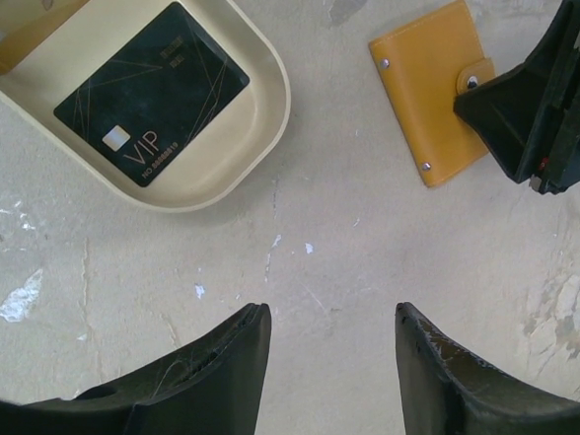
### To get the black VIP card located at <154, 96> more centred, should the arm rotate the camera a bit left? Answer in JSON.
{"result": "yes"}

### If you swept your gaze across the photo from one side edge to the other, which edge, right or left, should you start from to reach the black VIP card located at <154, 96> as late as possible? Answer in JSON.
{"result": "right"}

